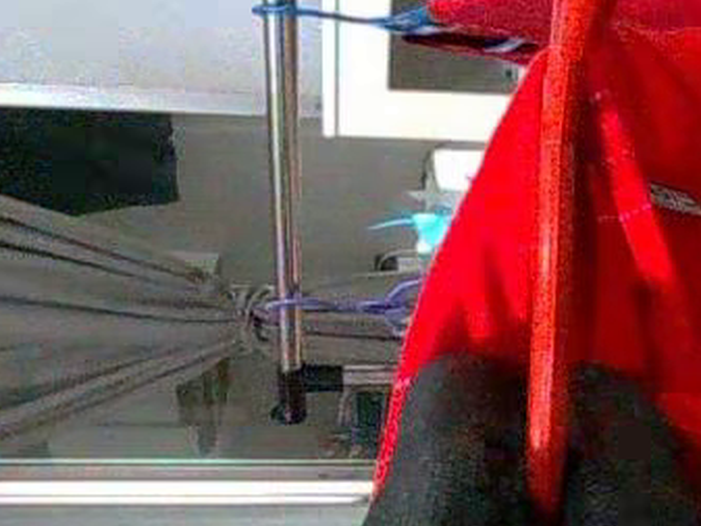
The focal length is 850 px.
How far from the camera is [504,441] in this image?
70mm

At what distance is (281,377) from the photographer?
863 mm

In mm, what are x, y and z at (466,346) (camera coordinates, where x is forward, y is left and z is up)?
(94, -13, -10)

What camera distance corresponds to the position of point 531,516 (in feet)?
0.214

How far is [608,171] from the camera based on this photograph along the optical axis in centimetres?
10.7

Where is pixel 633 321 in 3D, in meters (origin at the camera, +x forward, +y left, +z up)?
(0.103, -0.036, -0.007)

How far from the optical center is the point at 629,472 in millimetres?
65

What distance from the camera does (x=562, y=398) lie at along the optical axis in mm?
71

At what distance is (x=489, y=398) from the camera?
0.075 metres

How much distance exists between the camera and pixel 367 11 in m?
0.960

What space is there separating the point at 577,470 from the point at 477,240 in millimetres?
41

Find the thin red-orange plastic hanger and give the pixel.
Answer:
(570, 142)

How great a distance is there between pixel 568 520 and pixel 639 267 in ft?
0.160
